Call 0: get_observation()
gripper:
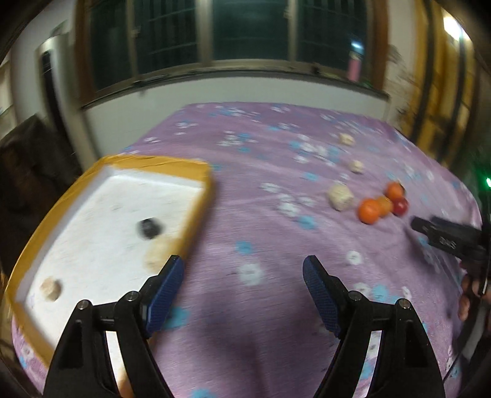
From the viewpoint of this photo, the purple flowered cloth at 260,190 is twenty-six centimetres away.
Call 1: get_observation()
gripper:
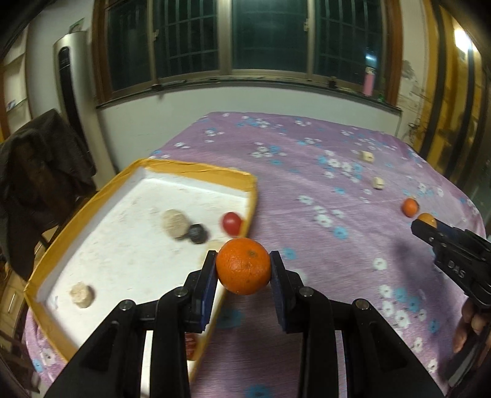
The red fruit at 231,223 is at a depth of twenty-two centimetres.
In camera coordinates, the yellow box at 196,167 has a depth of twenty-eight centimetres.
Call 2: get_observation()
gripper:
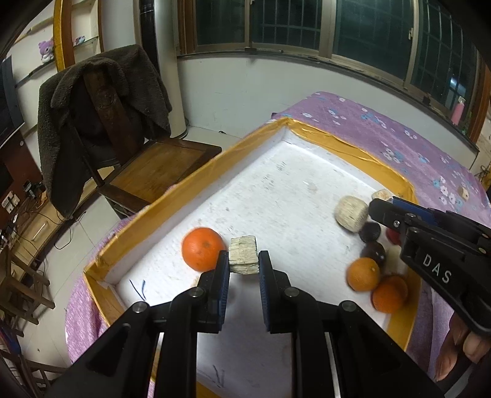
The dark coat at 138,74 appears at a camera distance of fifty-four centimetres.
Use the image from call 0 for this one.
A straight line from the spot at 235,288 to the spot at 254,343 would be five centimetres long.
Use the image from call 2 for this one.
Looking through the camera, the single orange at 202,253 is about thirteen centimetres away.
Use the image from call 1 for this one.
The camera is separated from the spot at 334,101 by one hundred three centimetres.
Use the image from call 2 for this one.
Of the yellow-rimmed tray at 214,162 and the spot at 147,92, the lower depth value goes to the yellow-rimmed tray at 214,162.
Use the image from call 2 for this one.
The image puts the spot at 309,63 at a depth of ninety-two centimetres.
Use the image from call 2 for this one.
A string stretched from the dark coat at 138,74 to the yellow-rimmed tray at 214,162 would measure seventy-four centimetres.
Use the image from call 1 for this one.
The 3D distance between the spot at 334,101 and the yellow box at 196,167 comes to one hundred twenty centimetres.
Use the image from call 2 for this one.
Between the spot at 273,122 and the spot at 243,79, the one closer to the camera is the spot at 273,122.
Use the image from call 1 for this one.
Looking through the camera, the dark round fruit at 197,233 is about twenty-one centimetres away.
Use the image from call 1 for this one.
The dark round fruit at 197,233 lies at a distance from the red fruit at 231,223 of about four centimetres.
